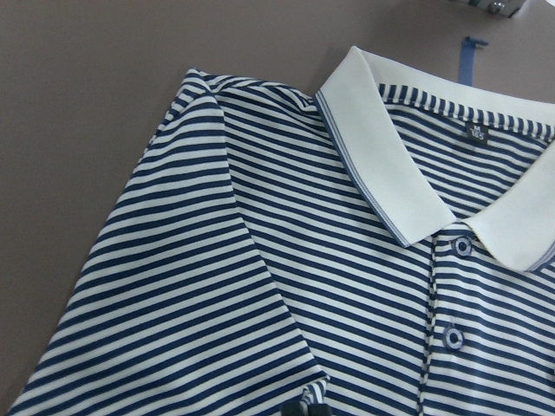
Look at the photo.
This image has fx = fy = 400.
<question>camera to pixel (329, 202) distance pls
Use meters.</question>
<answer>It's about 0.222 meters away.</answer>
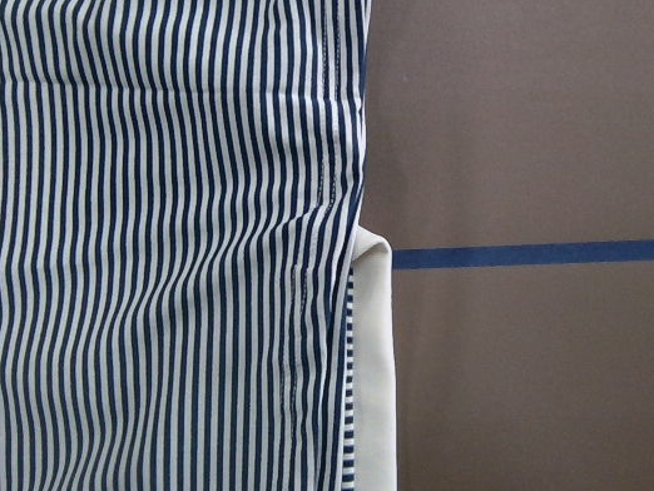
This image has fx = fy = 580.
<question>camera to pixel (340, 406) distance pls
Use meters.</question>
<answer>It's about 0.272 meters away.</answer>
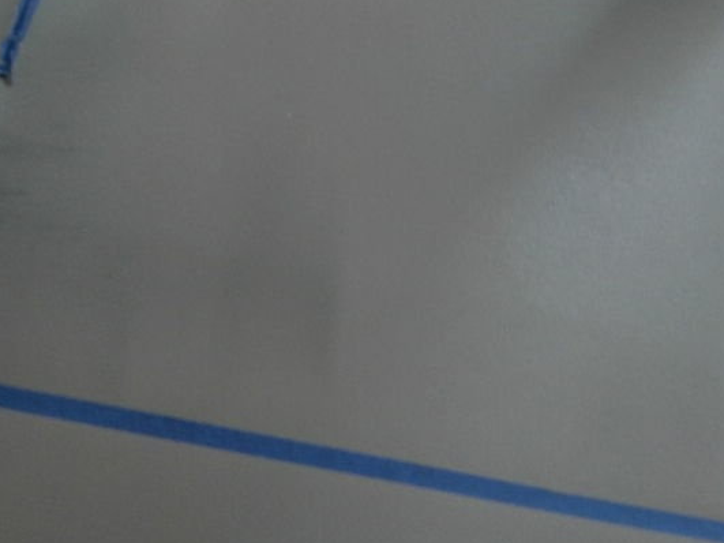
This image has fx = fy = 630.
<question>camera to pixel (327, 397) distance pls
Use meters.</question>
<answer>It's about 0.293 meters away.</answer>
